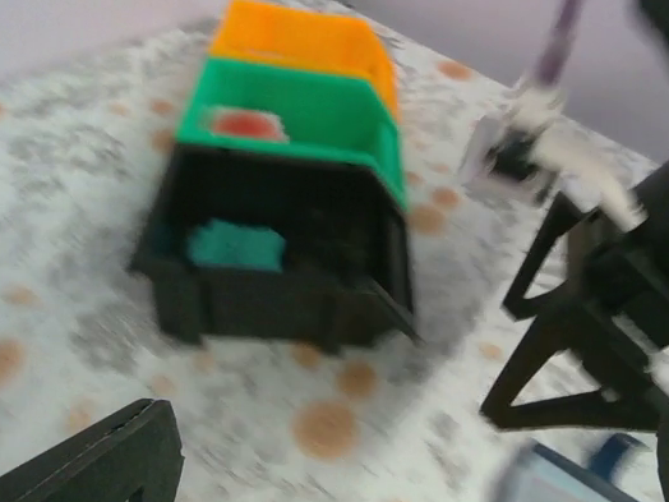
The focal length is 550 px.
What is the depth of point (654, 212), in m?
0.229
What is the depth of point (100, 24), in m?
0.561
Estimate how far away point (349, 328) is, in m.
0.363
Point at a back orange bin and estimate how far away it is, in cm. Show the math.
Position in the image: (300, 40)
Opposite edges: (225, 17), (393, 73)
Apparent size = √((393 - 225)² + (73 - 17)²) = 177 px
Actual size ≈ 17.7 cm
Depth = focal length × actual size / apparent size = 550 × 17.7 / 177 = 55.0 cm
